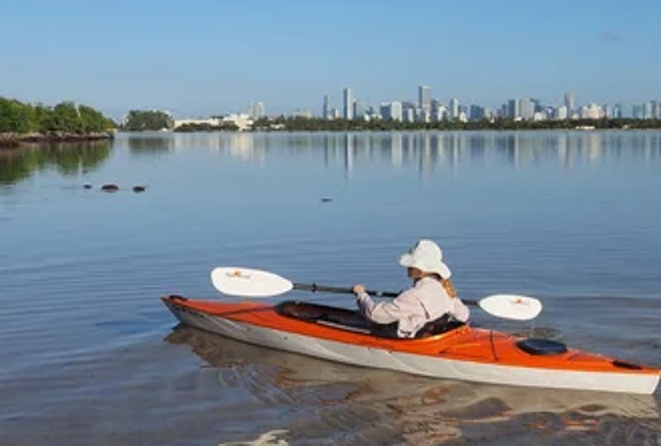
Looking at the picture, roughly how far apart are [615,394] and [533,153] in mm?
65807

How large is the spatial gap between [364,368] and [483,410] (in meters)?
1.91

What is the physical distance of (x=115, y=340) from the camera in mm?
11959

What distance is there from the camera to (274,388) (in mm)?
9727

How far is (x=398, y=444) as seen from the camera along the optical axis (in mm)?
7823

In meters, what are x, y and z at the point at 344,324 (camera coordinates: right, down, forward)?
(0.17, 1.17, 10.61)

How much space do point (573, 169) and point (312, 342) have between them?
133ft

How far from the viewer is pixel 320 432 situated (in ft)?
26.9

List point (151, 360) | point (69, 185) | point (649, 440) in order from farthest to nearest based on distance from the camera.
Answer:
point (69, 185), point (151, 360), point (649, 440)

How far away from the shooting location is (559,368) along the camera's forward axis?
8.83 m

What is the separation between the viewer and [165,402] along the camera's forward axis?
9276 millimetres

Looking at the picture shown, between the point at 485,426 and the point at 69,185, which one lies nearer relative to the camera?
the point at 485,426

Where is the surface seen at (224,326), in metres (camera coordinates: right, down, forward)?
(-1.31, 1.30, 11.72)

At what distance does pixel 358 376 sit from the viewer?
10005 mm

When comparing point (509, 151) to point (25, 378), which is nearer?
point (25, 378)

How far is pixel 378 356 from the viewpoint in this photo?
32.7 feet

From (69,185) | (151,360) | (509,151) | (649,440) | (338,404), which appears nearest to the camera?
(649,440)

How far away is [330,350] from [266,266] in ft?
26.1

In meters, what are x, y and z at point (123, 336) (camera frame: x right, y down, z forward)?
(-2.63, 1.46, 12.18)

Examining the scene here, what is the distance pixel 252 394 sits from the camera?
952cm

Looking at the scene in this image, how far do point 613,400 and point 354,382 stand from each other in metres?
2.74

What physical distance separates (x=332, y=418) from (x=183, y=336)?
3.99 metres

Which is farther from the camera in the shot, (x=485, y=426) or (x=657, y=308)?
(x=657, y=308)
